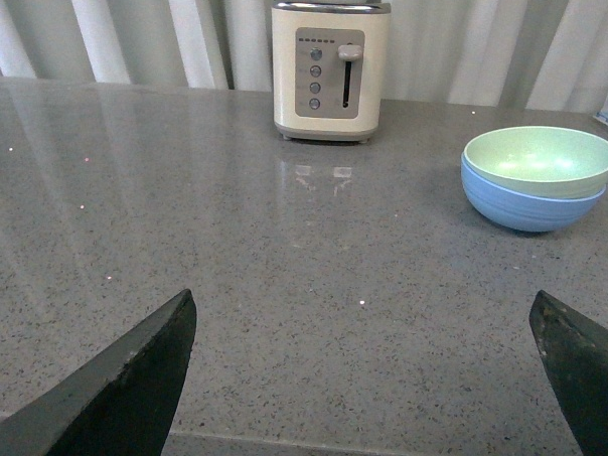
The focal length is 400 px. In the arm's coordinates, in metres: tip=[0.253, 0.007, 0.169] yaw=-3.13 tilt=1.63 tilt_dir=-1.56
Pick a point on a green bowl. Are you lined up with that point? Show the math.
Green bowl: pixel (560, 163)
Going straight down, the gripper lands: below the picture
Gap right in the picture ≈ 0.253 m
Gap up in the picture ≈ 0.330 m
Picture right, in the arm's axes = (cos(yaw), sin(yaw)) = (cos(-3.13), sin(-3.13)) = (-1.000, -0.012)
Picture up, in the arm's axes = (-sin(yaw), cos(yaw)) = (0.012, -1.000)
Move = gap right × picture right + gap up × picture up = 0.253 × (-1.000, -0.012) + 0.330 × (0.012, -1.000) = (-0.249, -0.333) m
New position = tip + move = (0.253, 0.007) + (-0.249, -0.333) = (0.004, -0.326) m
Distance to move = √((-0.249)² + (-0.333)²) = 0.416 m
Lined up (within 0.02 m)? 0.416 ≥ 0.02, so no
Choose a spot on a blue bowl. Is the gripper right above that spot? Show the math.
Blue bowl: pixel (513, 209)
Going straight down, the gripper lands: below the picture
Gap right in the picture ≈ 0.173 m
Gap up in the picture ≈ 0.251 m
Picture right, in the arm's axes = (cos(yaw), sin(yaw)) = (cos(-3.13), sin(-3.13)) = (-1.000, -0.012)
Picture up, in the arm's axes = (-sin(yaw), cos(yaw)) = (0.012, -1.000)
Move = gap right × picture right + gap up × picture up = 0.173 × (-1.000, -0.012) + 0.251 × (0.012, -1.000) = (-0.170, -0.253) m
New position = tip + move = (0.253, 0.007) + (-0.170, -0.253) = (0.083, -0.246) m
Distance to move = √((-0.170)² + (-0.253)²) = 0.305 m
Lined up (within 0.02 m)? 0.305 ≥ 0.02, so no
